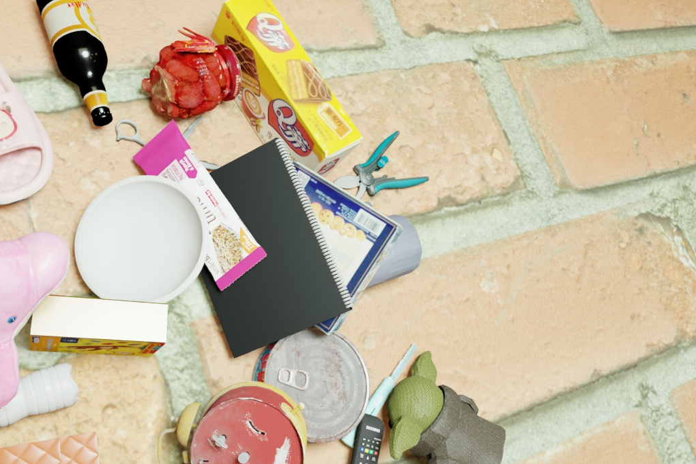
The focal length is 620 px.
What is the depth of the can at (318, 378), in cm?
71.7
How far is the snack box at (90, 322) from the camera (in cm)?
63.6
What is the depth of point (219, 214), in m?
0.70
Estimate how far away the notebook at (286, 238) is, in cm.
70.0
